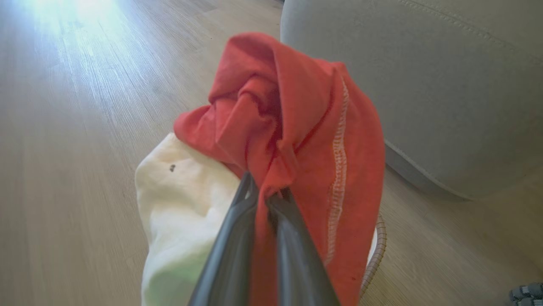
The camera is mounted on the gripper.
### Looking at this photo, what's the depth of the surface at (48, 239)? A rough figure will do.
Roughly 428 mm

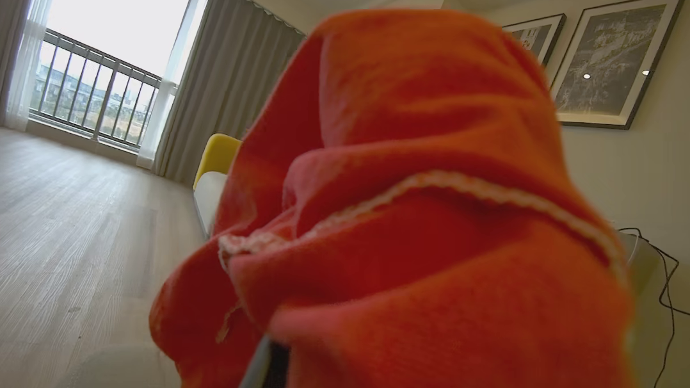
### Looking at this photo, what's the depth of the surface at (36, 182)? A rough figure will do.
Roughly 1628 mm

